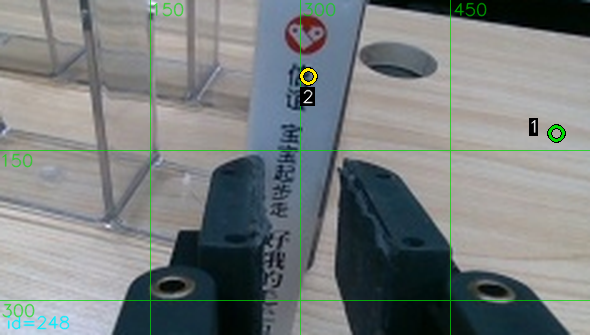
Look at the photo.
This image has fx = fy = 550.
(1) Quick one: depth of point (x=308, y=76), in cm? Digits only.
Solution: 9.0
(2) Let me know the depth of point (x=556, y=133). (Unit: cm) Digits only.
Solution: 30.4
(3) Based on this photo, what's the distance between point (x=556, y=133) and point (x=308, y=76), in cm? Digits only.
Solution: 25.5
